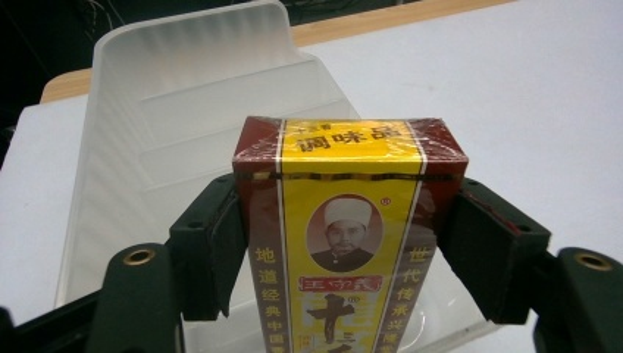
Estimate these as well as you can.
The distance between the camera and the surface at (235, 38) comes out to 9 in.
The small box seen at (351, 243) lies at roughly 3 in from the camera.
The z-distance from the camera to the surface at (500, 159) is 10 in.
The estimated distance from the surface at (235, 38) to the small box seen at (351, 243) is 8 in.
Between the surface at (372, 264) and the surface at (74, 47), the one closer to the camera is the surface at (372, 264).
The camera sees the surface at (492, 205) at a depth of 3 in.
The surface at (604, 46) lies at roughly 13 in from the camera.
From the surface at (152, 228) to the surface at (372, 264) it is 5 in.
